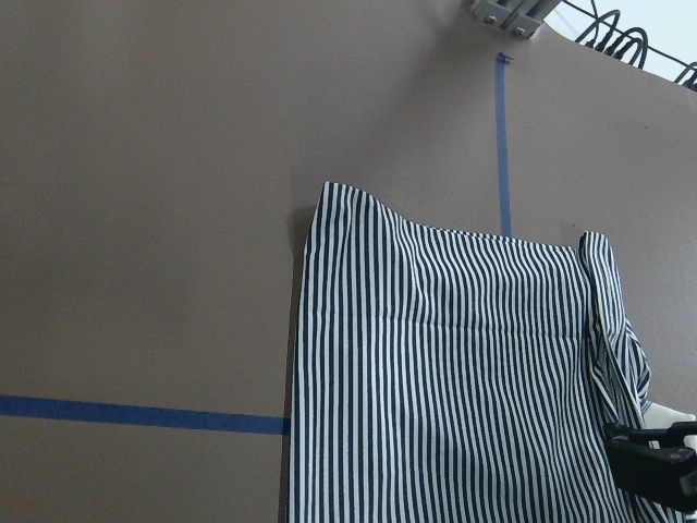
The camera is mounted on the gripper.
[INFO] nearest pick (the surface at 576,287, the surface at 342,317): The surface at 342,317
[INFO] nearest pick (the surface at 33,420, the surface at 338,272): The surface at 33,420
[INFO] nearest pick (the surface at 159,318, the surface at 215,126): The surface at 159,318
